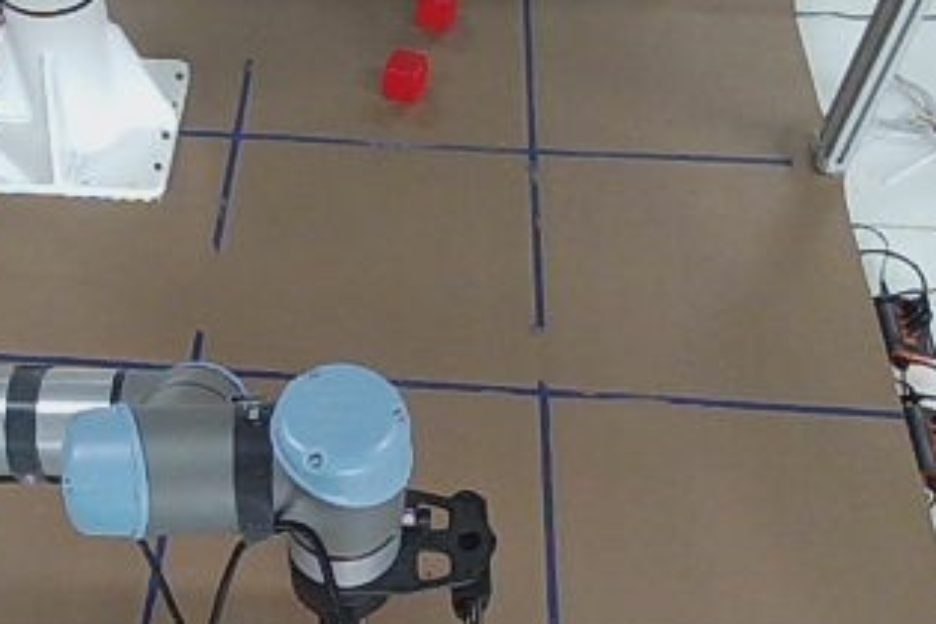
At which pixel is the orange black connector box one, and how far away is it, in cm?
(904, 316), 138.5 cm
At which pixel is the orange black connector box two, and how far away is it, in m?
(934, 420), 1.295 m
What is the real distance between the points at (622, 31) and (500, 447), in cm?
77.9
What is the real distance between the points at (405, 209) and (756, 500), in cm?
55.7
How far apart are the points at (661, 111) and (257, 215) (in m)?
0.59
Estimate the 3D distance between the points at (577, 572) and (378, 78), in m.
0.79
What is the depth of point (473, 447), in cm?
119.7
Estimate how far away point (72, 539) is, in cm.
112.8
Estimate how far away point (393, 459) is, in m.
0.58
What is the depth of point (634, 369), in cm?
125.9
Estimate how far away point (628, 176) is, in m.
1.44
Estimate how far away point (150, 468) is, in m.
0.60
